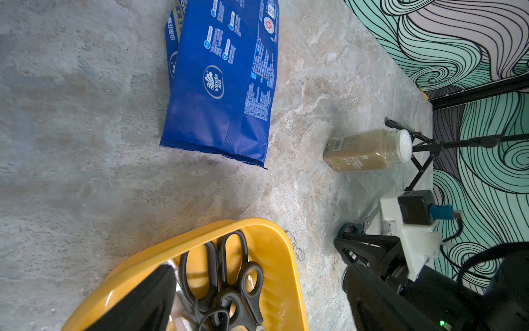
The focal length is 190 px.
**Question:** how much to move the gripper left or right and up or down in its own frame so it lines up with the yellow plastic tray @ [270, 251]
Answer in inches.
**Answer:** right by 0.4 in / down by 2.7 in

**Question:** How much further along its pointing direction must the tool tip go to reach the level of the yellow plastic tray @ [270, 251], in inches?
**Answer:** 2.8 in

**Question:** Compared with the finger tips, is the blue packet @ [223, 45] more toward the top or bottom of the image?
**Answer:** top

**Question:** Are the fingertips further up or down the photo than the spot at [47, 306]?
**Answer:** up

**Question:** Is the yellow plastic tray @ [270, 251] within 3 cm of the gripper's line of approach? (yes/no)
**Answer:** no

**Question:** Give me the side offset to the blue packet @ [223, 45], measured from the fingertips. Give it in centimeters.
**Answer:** left by 3.5 cm

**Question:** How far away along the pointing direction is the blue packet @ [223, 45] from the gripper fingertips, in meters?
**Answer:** 0.143 m

